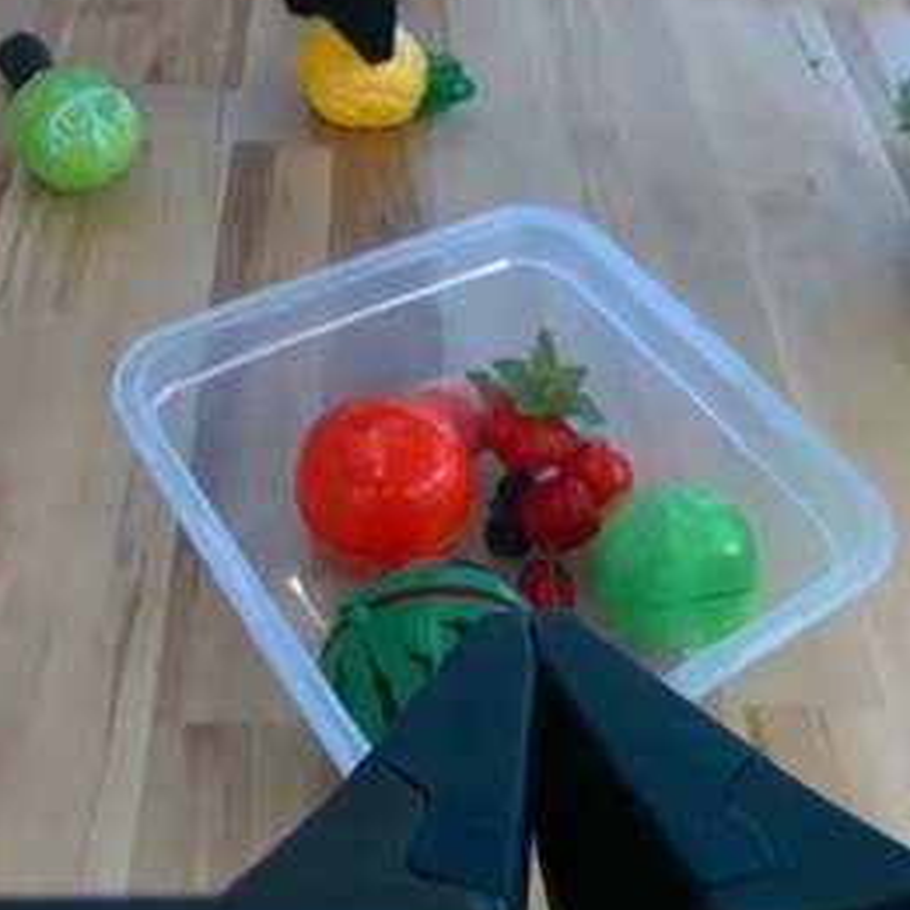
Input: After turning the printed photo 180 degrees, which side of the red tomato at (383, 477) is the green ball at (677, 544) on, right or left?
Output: left
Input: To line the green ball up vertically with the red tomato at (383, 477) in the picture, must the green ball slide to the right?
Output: no
